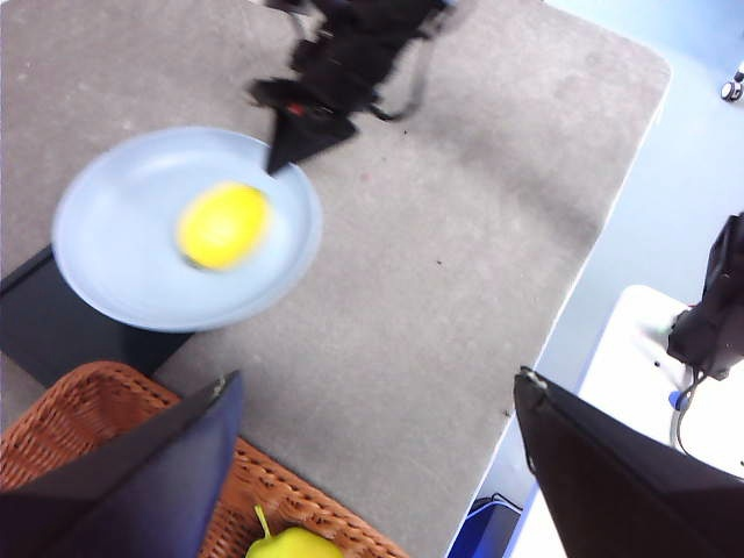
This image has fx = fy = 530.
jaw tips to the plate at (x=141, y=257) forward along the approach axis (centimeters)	35.8
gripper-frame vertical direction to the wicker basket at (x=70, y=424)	down
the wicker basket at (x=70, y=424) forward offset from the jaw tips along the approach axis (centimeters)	20.9
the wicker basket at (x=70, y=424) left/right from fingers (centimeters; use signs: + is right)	-22.5
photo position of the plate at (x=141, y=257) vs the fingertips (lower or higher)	higher
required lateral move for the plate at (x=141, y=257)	left
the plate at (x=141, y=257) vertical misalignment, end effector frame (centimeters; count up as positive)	-8.3
